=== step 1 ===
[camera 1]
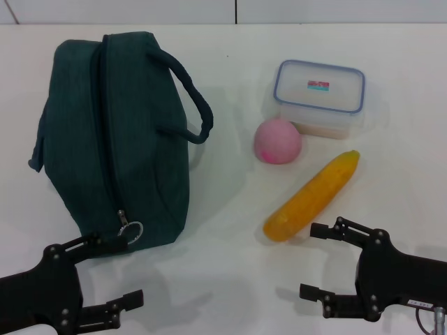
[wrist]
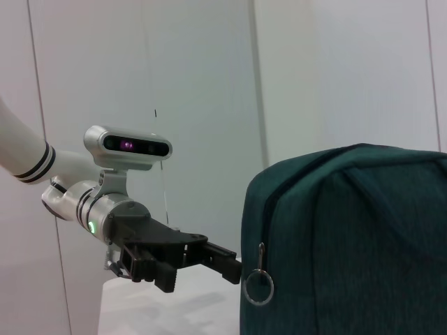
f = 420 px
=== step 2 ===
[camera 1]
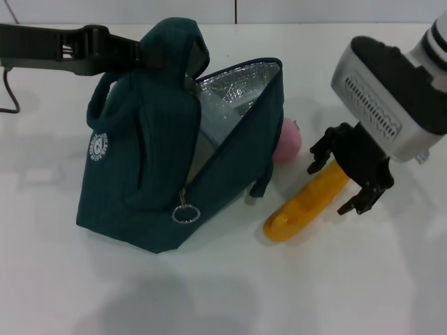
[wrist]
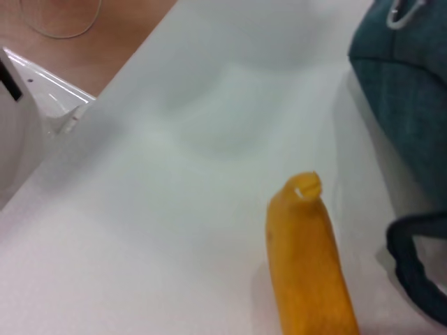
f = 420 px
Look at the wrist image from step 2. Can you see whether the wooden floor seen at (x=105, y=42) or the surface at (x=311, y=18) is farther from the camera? the wooden floor seen at (x=105, y=42)
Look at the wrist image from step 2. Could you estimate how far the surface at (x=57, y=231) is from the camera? 0.24 metres
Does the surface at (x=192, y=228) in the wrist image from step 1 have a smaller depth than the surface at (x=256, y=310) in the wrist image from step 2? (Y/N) N
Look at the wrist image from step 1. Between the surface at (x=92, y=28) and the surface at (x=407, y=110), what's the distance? 1.01 metres
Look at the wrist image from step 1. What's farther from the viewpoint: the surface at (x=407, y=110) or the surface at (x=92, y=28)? the surface at (x=92, y=28)
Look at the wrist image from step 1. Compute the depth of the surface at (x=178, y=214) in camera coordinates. 1.44 metres
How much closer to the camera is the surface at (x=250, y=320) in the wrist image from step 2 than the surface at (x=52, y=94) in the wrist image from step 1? 1.12 metres
